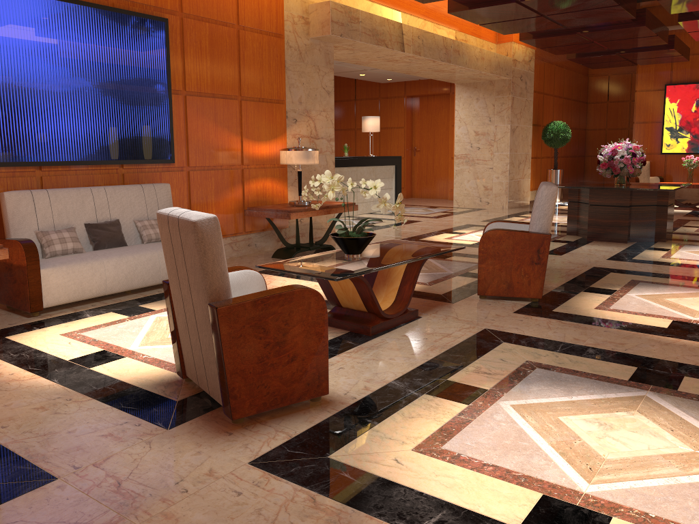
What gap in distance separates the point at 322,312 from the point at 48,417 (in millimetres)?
1377

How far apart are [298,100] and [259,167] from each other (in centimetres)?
115

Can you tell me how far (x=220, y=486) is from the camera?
7.38 ft

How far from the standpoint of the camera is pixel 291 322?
111 inches

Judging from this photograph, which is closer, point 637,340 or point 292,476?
point 292,476

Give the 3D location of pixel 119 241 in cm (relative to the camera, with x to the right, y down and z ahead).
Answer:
(-206, 4, 543)

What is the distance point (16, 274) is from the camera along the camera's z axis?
4.61 meters

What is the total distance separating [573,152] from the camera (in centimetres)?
1765

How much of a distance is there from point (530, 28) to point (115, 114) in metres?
7.28

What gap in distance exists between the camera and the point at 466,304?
490 cm

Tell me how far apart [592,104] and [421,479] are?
18207 millimetres

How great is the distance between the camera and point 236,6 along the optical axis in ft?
22.7

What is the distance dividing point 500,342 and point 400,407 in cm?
123

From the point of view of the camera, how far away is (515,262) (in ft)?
16.2

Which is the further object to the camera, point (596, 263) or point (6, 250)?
point (596, 263)

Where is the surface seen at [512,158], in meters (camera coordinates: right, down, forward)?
(3.54, -1.72, 13.10)

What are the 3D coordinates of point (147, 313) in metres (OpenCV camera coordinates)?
(-1.57, 0.59, 4.70)

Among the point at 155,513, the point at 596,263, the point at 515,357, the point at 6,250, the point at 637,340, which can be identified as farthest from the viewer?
the point at 596,263

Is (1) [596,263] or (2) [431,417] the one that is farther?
(1) [596,263]

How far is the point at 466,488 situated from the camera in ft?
7.29

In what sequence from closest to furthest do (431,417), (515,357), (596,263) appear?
1. (431,417)
2. (515,357)
3. (596,263)

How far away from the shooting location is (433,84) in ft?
50.0

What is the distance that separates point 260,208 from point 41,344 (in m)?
3.29
